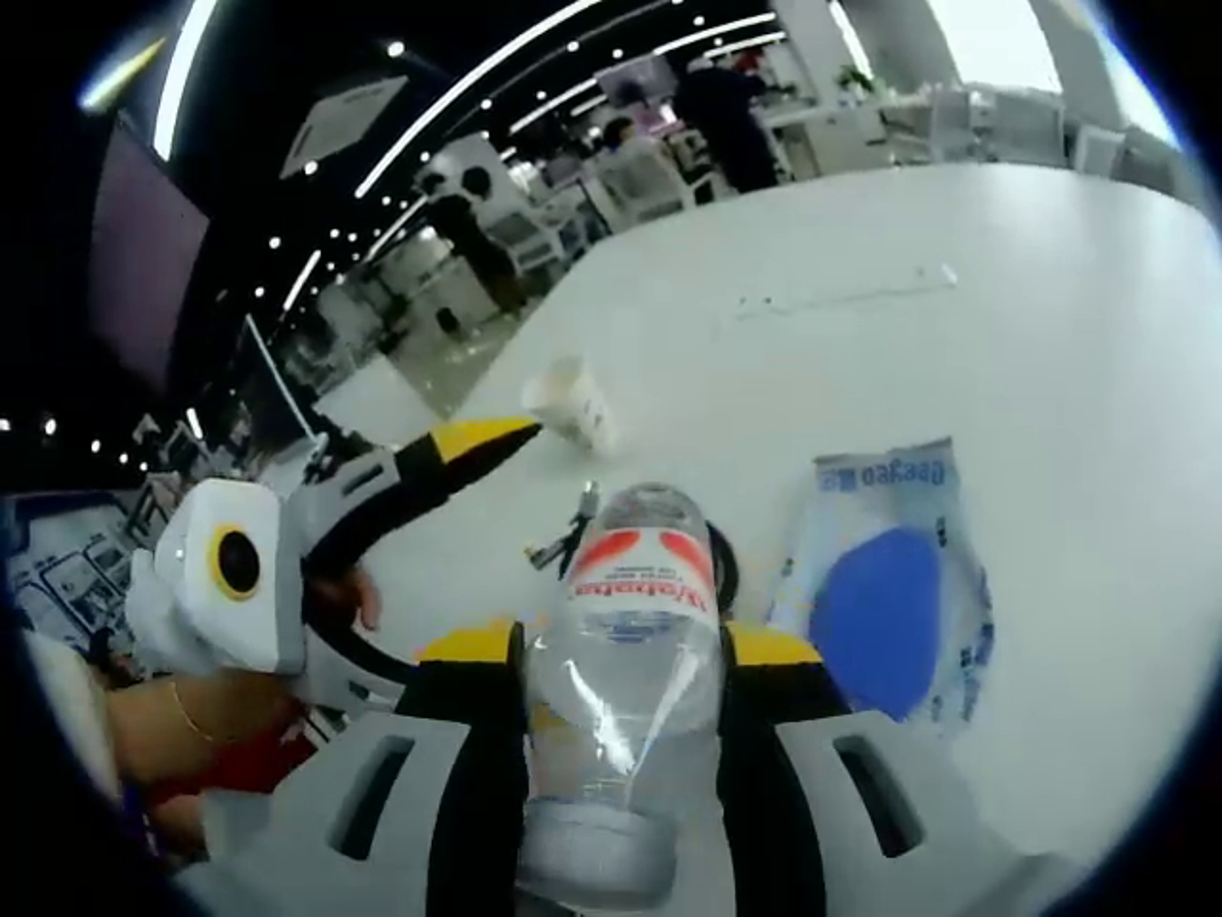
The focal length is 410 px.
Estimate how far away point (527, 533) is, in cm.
36.1
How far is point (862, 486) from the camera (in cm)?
22.5
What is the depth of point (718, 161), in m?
2.03
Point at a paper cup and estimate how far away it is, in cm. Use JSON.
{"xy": [566, 400], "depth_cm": 34.3}
